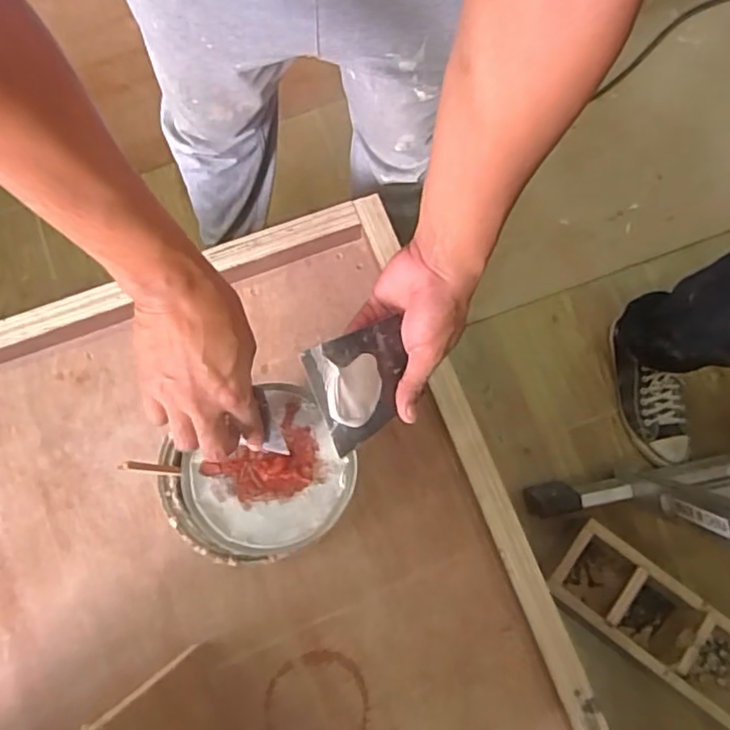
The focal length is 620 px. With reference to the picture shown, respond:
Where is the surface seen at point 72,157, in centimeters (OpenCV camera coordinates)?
(-17.3, -12.2, 36.6)

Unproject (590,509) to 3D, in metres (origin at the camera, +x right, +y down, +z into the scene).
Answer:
(0.386, 0.249, 1.055)

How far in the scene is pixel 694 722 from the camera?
1.025 metres

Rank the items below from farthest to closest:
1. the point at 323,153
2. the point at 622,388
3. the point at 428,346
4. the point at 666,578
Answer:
the point at 323,153, the point at 622,388, the point at 666,578, the point at 428,346

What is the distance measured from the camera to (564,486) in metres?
1.046

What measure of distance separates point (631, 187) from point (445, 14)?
83.2cm

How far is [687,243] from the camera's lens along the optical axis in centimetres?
117.6

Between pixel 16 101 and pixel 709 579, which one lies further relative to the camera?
pixel 709 579

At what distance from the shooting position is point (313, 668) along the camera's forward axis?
2.296ft

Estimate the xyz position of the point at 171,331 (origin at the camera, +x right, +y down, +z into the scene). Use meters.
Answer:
(-0.139, -0.023, 0.443)

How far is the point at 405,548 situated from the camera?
74.5 cm

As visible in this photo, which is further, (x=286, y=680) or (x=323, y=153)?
(x=323, y=153)

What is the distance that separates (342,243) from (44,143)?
49.5 centimetres

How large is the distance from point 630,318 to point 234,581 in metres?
0.782

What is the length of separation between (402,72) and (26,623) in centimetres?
73.5

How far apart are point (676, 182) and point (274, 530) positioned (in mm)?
1119

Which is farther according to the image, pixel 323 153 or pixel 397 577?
pixel 323 153

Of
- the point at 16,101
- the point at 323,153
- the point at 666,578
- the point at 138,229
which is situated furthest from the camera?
the point at 323,153

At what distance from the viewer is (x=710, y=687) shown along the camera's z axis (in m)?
1.010

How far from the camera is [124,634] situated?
69.8 cm

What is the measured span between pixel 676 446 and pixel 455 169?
874 mm

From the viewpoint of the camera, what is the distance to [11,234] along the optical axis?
120.3 centimetres

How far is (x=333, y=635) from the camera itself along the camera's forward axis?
71.0cm
